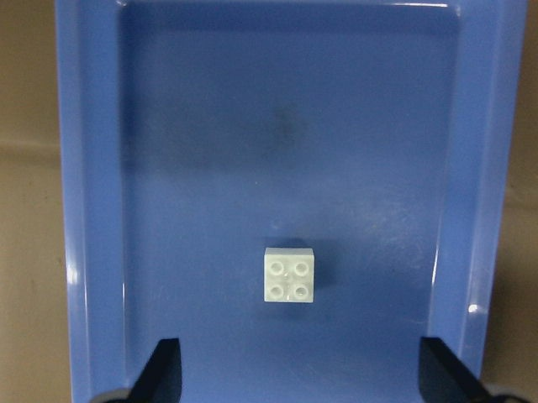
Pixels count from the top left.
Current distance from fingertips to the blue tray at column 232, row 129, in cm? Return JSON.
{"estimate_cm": 15.1}
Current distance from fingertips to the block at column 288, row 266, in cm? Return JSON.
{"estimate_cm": 9.2}
